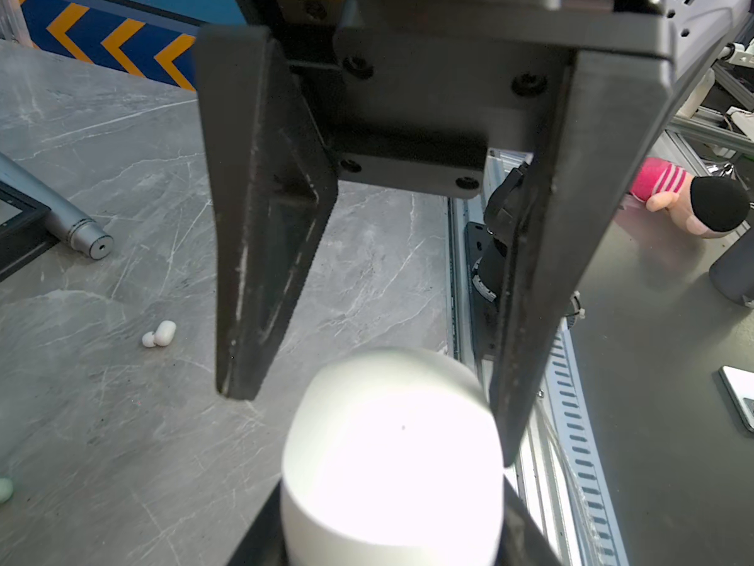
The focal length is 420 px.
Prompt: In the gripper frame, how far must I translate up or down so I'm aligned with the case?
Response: up by 27 millimetres

